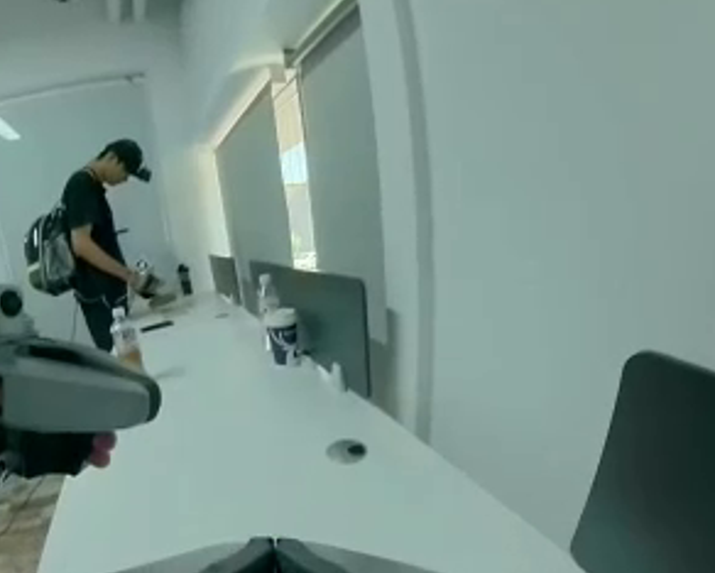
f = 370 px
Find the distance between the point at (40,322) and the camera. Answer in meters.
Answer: 1.997 meters
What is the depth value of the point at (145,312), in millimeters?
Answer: 1890 millimeters
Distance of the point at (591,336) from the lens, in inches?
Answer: 16.8 inches
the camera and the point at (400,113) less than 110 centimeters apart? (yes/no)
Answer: yes
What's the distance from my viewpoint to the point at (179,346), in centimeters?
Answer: 118.6 centimeters
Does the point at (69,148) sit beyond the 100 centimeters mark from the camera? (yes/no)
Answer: yes
